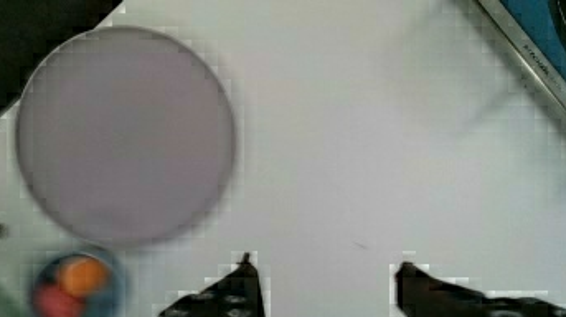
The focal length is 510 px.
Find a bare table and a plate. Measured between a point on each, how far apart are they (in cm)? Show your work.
Bare table: pixel (368, 149), depth ~ 56.1 cm
Plate: pixel (126, 136), depth ~ 53.6 cm
Difference in the image plane ~ 26.3 cm
Depth difference = 56.1 - 53.6 = 2.5 cm
Total distance = sqrt(difference in the image plane**2 + depth difference**2) = sqrt(26.3**2 + 2.5**2) = 26.4 cm
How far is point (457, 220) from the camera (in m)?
0.56
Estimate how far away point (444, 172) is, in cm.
56.4
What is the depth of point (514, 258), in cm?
56.4
